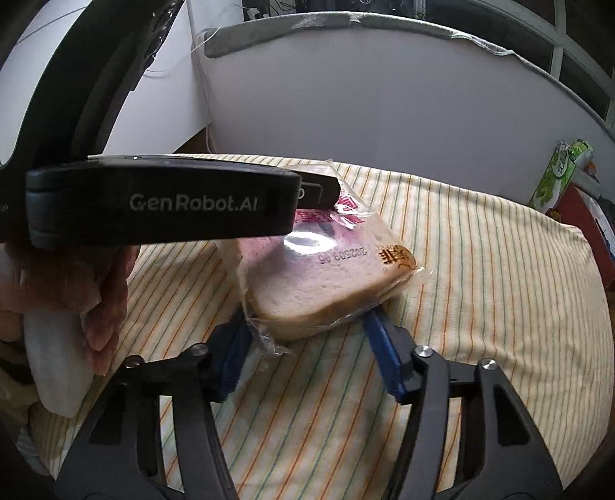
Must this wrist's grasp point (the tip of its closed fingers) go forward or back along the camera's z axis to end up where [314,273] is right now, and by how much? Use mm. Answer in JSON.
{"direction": "back", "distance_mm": 26}

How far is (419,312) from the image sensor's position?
0.392 feet

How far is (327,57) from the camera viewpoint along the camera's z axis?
442mm

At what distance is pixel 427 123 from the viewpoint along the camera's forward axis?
0.50 metres

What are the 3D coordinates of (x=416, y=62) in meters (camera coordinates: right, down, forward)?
(0.248, -0.418, 0.383)

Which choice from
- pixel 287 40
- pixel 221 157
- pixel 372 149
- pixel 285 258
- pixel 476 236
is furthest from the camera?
pixel 372 149

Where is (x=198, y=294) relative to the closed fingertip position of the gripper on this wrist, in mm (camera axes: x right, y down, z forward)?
(-71, -4, 6)

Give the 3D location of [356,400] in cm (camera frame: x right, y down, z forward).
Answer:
(2.3, 7.4, 9.3)

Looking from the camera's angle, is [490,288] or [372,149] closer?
[490,288]

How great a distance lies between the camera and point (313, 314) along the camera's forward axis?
0.305 ft

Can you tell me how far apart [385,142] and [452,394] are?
0.64 metres

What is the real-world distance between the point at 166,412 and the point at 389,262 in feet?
0.46

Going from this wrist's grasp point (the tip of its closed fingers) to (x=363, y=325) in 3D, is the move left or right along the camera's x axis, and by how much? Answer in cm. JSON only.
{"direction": "right", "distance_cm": 2.6}

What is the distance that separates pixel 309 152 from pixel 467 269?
0.63 m

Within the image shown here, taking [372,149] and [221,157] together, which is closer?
[221,157]

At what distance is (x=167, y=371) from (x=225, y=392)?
2.1 centimetres

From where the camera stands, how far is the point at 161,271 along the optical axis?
5.79 inches

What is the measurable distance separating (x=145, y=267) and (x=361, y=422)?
0.576ft

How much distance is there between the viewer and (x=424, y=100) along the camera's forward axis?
0.45 m

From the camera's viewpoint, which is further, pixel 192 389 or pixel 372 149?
pixel 372 149

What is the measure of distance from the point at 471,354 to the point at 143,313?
203 mm

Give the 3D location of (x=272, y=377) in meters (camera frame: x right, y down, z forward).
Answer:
(-0.018, 0.066, 0.103)

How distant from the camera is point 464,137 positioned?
479mm

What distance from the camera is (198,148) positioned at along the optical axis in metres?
0.69

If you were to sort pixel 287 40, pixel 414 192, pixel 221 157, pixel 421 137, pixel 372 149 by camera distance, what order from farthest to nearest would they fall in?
1. pixel 372 149
2. pixel 421 137
3. pixel 287 40
4. pixel 221 157
5. pixel 414 192

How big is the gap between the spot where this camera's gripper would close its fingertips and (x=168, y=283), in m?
0.10

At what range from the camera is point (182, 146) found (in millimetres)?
620
